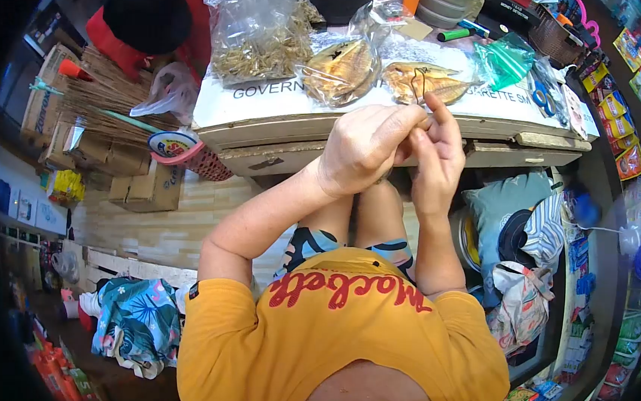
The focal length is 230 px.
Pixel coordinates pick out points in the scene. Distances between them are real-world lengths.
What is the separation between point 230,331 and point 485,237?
654 mm

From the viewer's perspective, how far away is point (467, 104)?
29.3cm

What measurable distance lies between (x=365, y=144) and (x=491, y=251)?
584 mm

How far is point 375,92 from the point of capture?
0.308 metres

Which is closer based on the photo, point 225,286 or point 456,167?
point 456,167

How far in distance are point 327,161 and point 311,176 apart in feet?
0.105

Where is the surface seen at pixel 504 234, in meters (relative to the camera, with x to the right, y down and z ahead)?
(0.512, 0.103, 0.491)

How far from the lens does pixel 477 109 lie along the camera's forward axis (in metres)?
0.292

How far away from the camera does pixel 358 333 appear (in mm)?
218

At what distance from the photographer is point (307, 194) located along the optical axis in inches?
9.86

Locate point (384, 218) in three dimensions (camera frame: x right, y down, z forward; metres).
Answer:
(0.155, 0.043, 0.545)

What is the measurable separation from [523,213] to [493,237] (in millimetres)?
130

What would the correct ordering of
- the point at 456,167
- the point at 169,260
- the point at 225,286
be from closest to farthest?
the point at 456,167, the point at 225,286, the point at 169,260

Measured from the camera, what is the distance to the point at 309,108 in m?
0.305

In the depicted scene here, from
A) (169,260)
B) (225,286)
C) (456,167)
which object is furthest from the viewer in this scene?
(169,260)

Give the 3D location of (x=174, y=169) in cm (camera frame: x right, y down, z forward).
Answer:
(-77.8, -15.5, 104.3)

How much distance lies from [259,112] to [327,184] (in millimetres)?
167

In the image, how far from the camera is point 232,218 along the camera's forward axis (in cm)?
30.4

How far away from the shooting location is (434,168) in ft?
0.674

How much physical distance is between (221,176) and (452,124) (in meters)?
1.034

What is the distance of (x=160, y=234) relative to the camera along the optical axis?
1.047 m
